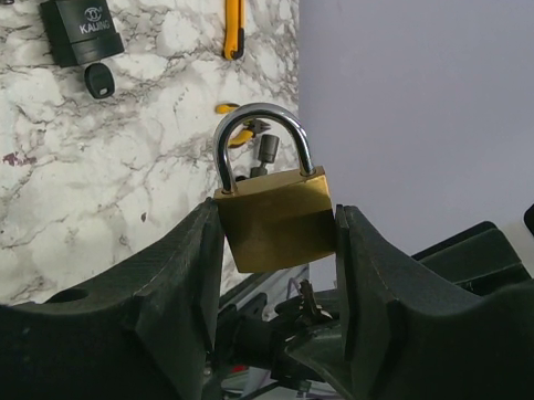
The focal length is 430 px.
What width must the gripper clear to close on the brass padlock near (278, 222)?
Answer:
Approximately 3.6 cm
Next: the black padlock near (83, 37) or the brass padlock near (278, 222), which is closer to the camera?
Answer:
The brass padlock
